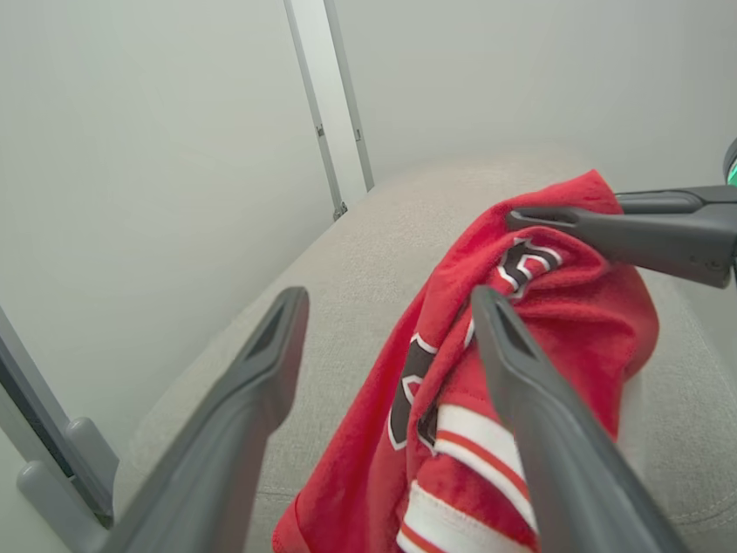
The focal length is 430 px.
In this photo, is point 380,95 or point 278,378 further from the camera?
point 380,95

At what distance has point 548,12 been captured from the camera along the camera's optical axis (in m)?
1.040

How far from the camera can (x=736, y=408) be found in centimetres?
27.2

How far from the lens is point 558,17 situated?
3.401 ft

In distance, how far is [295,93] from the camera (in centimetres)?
131.9

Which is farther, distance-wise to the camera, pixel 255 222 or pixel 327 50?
pixel 327 50

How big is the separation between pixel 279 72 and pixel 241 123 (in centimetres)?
28.0

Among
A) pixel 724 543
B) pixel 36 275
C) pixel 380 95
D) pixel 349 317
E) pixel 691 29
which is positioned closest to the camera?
pixel 724 543

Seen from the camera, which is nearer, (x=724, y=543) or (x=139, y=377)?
(x=724, y=543)

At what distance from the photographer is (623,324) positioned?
159 mm

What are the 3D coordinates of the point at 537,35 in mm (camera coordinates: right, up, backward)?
(448, 639, -1072)

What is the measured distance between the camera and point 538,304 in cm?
16.1

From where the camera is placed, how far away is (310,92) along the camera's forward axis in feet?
4.573

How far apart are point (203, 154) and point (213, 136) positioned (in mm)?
62

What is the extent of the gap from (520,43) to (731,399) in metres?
1.095

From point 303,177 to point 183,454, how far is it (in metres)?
1.332

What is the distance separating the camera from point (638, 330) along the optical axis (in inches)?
6.45

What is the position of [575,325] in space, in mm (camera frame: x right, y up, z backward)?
(82, -19, -163)

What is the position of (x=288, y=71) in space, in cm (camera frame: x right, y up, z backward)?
(-23.7, 61.9, -128.7)

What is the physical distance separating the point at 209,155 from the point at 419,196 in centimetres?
48.3

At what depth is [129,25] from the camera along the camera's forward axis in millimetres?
766

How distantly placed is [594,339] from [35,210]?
0.723 m

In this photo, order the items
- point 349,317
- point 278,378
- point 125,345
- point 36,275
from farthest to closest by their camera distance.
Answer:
point 125,345 > point 36,275 > point 349,317 > point 278,378
